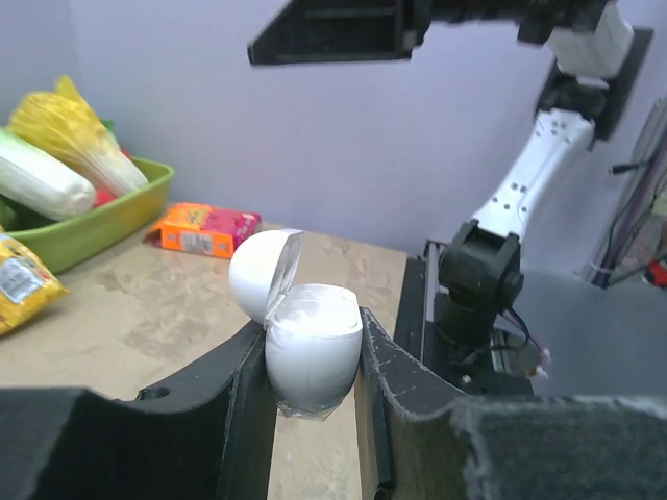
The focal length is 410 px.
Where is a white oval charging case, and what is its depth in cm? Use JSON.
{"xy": [311, 322], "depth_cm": 11.3}
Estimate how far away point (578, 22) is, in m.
0.310
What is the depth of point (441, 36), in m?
0.623
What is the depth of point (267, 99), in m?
0.724
